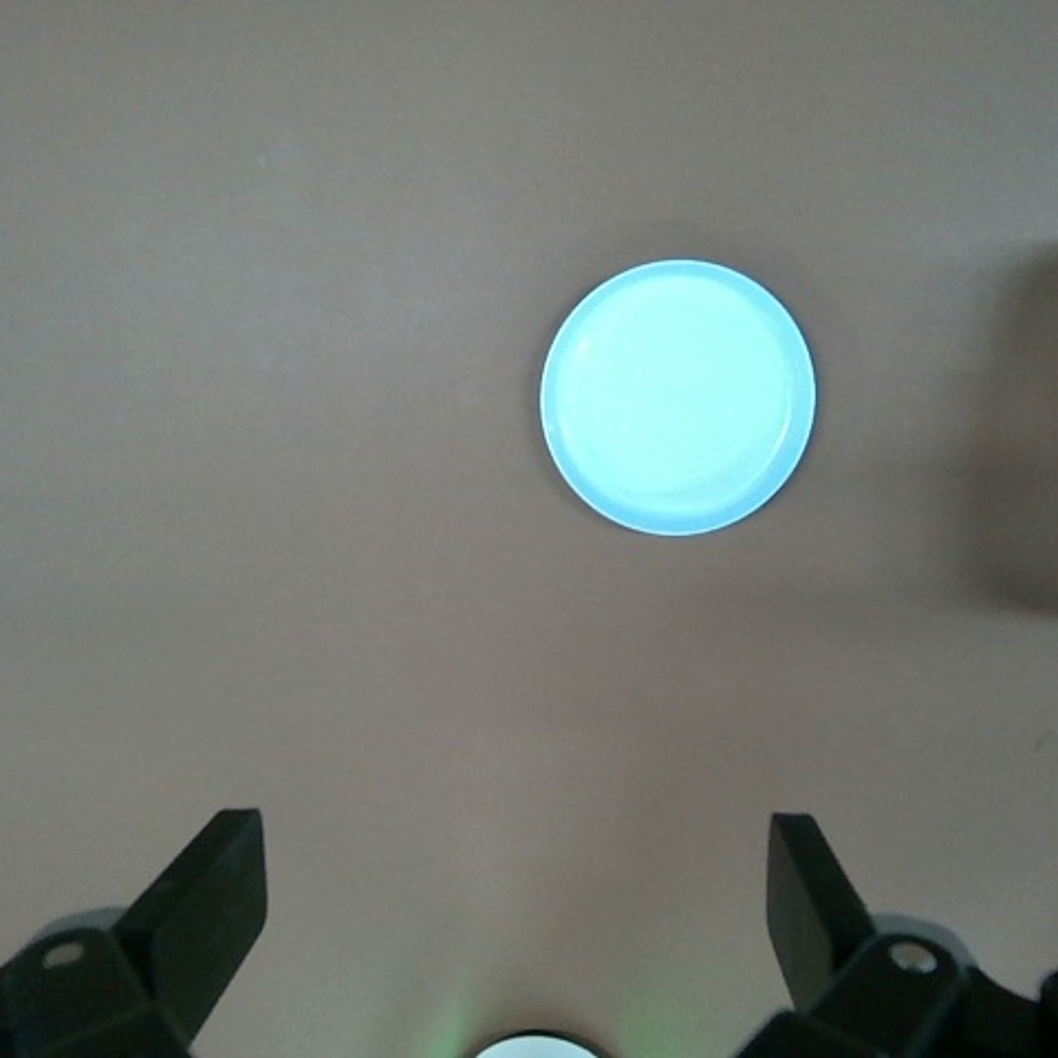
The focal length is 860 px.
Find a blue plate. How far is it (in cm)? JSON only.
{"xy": [677, 375], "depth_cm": 59.0}
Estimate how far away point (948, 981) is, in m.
0.10
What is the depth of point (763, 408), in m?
0.59
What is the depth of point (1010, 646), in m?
0.62
